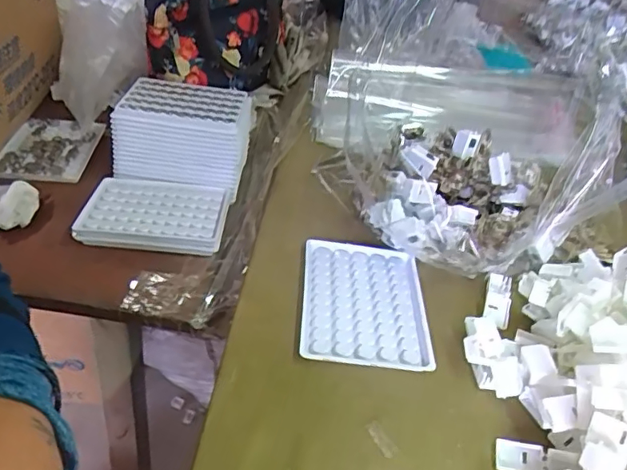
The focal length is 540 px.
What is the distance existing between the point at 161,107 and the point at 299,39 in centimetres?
31.4

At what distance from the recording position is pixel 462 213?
44.3 centimetres

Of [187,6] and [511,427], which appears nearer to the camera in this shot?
[511,427]

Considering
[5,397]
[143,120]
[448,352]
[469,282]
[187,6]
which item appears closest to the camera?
[5,397]

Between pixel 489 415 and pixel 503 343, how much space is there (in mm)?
52

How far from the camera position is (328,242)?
1.510 feet

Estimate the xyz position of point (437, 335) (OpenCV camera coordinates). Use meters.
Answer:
(0.093, 0.075, 0.406)

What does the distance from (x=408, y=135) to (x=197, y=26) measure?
0.313m

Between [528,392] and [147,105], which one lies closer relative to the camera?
[528,392]

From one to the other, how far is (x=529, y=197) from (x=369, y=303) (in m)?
0.182

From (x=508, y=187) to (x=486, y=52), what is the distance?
0.426 metres

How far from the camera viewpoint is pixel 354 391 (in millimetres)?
356

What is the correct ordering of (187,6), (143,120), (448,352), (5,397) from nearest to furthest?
(5,397) → (448,352) → (143,120) → (187,6)

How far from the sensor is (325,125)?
646 millimetres

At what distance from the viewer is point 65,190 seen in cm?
54.8

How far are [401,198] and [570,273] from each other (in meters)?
0.157

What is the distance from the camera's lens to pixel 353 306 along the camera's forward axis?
41.4 centimetres

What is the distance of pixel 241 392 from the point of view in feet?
1.121

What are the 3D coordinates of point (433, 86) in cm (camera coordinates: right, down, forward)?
(15.5, -19.2, 70.4)

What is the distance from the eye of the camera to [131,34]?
635 millimetres

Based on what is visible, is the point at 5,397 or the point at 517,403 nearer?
the point at 5,397

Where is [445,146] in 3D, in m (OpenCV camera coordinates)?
(0.126, -0.084, 0.516)

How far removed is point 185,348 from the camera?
3.478 feet
